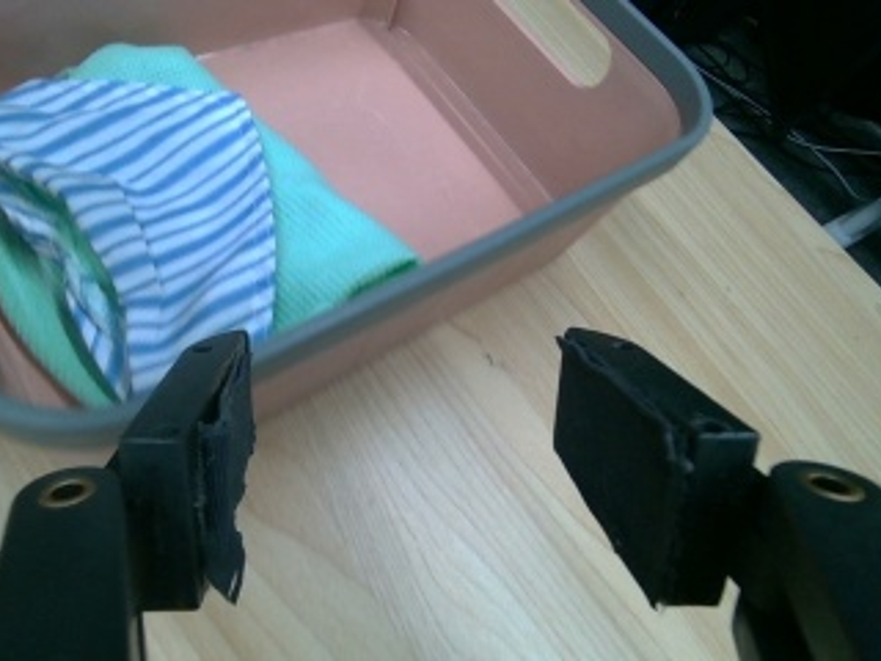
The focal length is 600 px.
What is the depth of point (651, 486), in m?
0.074
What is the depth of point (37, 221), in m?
0.207
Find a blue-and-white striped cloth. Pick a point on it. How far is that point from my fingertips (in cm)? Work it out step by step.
Where the fingertips would meet: at (401, 365), depth ~ 11.2 cm
Blue-and-white striped cloth: at (117, 166), depth ~ 22.6 cm
Ahead = object depth - fingertip depth = 22.6 - 11.2 = 11.4 cm
Right of the fingertips ~ -9.8 cm
Down from the fingertips ~ -6.8 cm
Straight-line distance = sqrt(ahead**2 + right**2 + down**2) = sqrt(11.4**2 + (-9.8)**2 + (-6.8)**2) = 16.5 cm
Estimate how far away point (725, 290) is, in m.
0.310
